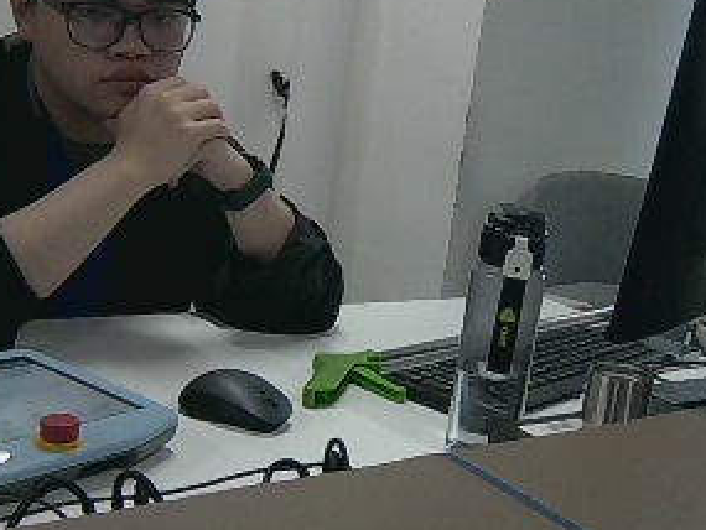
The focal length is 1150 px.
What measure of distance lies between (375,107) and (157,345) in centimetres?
143.4

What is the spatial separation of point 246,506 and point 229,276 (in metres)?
0.722

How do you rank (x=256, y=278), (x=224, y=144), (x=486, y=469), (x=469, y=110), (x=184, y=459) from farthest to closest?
(x=469, y=110) → (x=256, y=278) → (x=224, y=144) → (x=184, y=459) → (x=486, y=469)

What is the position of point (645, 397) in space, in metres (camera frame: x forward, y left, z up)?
(0.968, -0.250, -0.114)

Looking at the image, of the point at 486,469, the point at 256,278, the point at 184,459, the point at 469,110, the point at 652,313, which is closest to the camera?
the point at 486,469

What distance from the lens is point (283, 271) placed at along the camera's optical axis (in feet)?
4.475

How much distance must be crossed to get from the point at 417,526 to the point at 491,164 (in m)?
1.898

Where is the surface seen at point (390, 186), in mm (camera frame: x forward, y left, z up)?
(2626, -85, 176)

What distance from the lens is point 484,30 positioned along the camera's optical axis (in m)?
2.408

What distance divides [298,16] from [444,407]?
5.555 ft

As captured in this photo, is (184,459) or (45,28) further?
(45,28)

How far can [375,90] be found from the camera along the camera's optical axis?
264.4cm

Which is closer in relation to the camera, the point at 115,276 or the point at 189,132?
the point at 189,132

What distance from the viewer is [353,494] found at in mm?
698

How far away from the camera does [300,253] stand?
1373 mm

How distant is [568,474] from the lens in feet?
2.521

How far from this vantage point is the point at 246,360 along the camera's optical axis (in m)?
1.285

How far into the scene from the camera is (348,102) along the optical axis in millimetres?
2715

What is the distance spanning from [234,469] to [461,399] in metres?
0.217

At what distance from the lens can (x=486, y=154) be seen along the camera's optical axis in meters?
2.488

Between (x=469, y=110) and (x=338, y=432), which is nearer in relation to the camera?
(x=338, y=432)

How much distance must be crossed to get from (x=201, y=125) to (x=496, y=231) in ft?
1.154

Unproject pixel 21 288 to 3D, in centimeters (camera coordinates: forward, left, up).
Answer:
(116.7, 31.5, -2.4)
